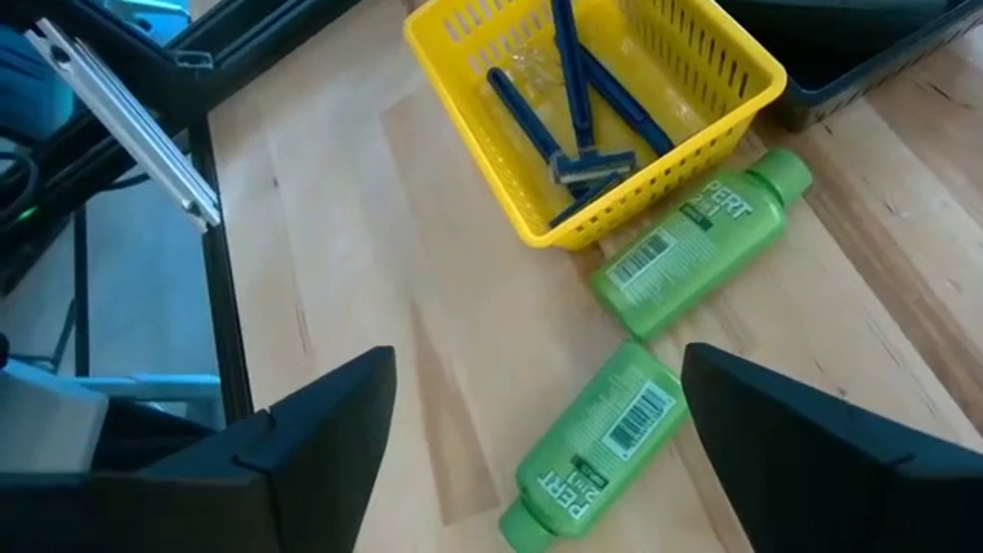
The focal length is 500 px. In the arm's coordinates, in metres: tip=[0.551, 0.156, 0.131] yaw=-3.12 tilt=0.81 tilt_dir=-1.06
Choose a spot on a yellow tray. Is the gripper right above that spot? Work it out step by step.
Yellow tray: pixel (681, 54)
Where the gripper would land: (641, 399)
Offset right in the picture ≈ 0.032 m
Offset up in the picture ≈ 0.155 m
Picture right, in the arm's axes = (cos(yaw), sin(yaw)) = (cos(-3.12), sin(-3.12)) = (-1.000, -0.022)
Picture up, in the arm's axes = (-sin(yaw), cos(yaw)) = (0.022, -1.000)
Move = offset right × picture right + offset up × picture up = 0.032 × (-1.000, -0.022) + 0.155 × (0.022, -1.000) = (-0.029, -0.156) m
New position = tip + move = (0.551, 0.156) + (-0.029, -0.156) = (0.522, 0.000) m
Distance to move = √((-0.029)² + (-0.156)²) = 0.159 m
Lined up (within 0.02 m)? 0.159 ≥ 0.02, so no
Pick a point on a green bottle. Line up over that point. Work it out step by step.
Green bottle: pixel (612, 429)
Where the gripper would land: (641, 399)
Offset right in the picture ≈ -0.012 m
Offset up in the picture ≈ -0.011 m
Picture right, in the arm's axes = (cos(yaw), sin(yaw)) = (cos(-3.12), sin(-3.12)) = (-1.000, -0.022)
Picture up, in the arm's axes = (-sin(yaw), cos(yaw)) = (0.022, -1.000)
Move = offset right × picture right + offset up × picture up = -0.012 × (-1.000, -0.022) + (-0.011) × (0.022, -1.000) = (0.012, 0.011) m
New position = tip + move = (0.551, 0.156) + (0.012, 0.011) = (0.563, 0.167) m
Distance to move = √(0.012² + 0.011²) = 0.016 m
Lined up before the move (within 0.02 m)? 0.016 < 0.02, so yes
